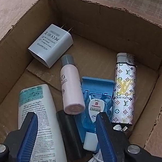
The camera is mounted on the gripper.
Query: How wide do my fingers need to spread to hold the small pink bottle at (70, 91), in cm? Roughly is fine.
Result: 2 cm
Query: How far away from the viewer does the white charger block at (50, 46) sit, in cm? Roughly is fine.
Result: 20 cm
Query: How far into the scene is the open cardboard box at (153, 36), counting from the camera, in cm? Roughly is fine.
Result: 15 cm
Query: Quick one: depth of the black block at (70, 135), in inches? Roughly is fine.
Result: 6 in
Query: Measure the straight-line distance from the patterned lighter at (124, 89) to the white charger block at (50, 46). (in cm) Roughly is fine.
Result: 10 cm
